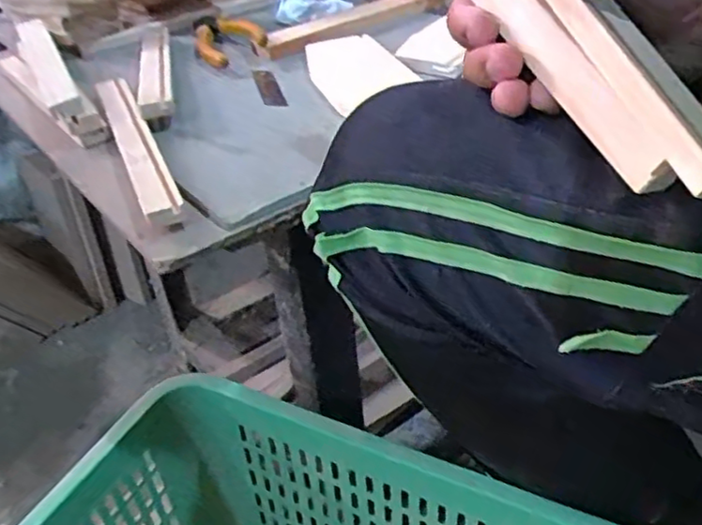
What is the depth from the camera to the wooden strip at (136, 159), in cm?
46.8
